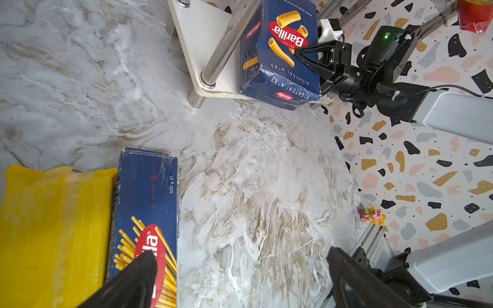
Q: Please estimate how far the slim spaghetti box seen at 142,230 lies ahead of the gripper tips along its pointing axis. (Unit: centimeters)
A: About 8.5 cm.
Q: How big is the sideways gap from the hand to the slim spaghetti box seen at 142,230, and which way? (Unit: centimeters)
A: Close to 11.9 cm to the left.
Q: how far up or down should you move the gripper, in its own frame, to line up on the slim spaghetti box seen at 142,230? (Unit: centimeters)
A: Move the gripper 7.2 cm down.
